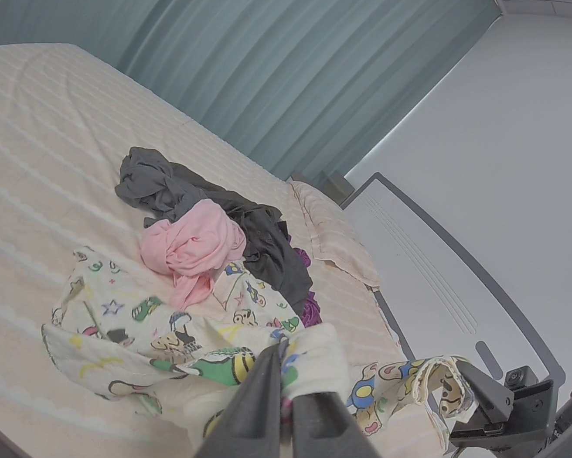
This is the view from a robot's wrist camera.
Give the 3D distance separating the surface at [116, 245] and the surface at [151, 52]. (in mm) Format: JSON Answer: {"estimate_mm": 1458}
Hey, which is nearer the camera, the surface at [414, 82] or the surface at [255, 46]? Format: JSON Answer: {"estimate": "surface at [255, 46]"}
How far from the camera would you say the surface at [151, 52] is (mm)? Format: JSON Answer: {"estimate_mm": 1053}
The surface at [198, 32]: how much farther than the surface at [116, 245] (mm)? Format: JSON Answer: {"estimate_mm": 727}
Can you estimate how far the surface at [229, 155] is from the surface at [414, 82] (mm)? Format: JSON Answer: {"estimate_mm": 1495}
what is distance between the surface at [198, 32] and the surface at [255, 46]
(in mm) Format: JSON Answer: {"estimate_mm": 367}
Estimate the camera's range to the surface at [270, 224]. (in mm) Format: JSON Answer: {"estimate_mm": 564}
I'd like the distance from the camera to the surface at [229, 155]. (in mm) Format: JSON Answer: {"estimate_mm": 1059}
